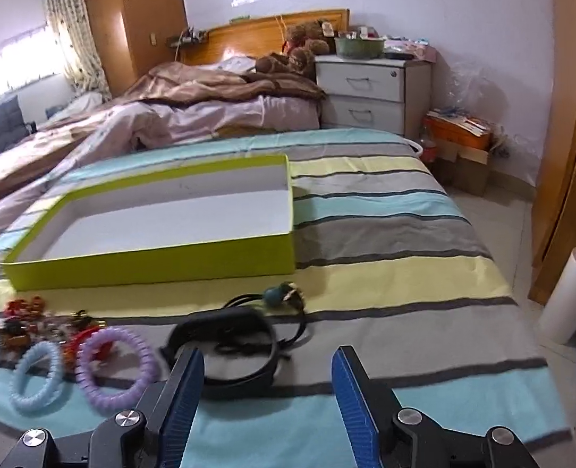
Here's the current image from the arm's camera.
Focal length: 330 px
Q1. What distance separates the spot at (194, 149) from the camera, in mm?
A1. 482 mm

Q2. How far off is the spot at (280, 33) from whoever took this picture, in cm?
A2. 170.6 cm

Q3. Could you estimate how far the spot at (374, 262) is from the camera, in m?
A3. 0.232 m

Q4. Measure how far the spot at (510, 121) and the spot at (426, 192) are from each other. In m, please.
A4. 1.403 m

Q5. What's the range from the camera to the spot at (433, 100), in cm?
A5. 140.5 cm

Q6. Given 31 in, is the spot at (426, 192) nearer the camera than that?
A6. yes

